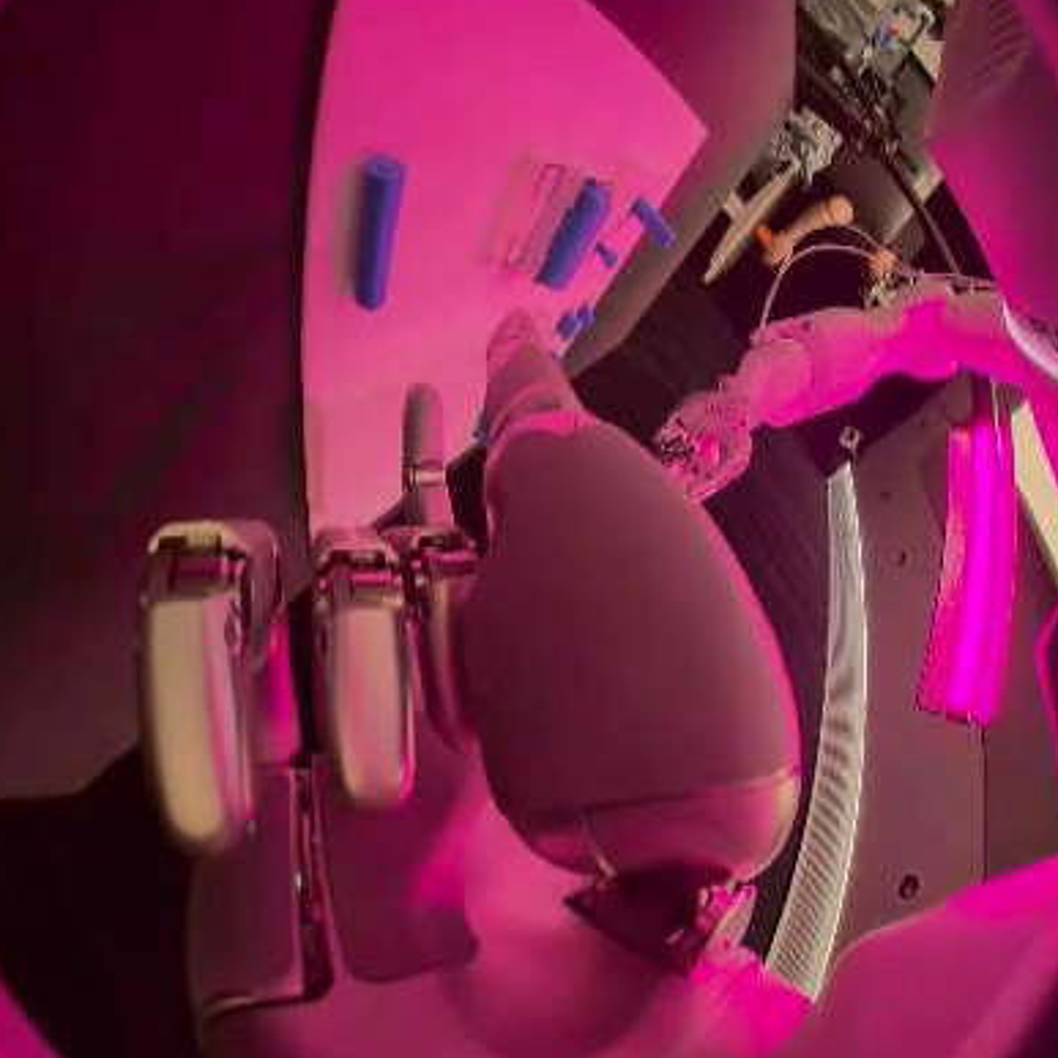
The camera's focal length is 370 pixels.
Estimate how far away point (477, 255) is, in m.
0.20
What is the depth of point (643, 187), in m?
0.28
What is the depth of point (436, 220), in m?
0.15
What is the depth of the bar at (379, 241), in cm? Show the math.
True size: about 4.9 cm
Edge pixels: (375, 310), (384, 157)
Apparent size = sqrt((384 - 375)^2 + (310 - 157)^2) = 153 px
Distance from the camera = focal length * true size / apparent size = 370 * 4.9 / 153 = 11.8 cm
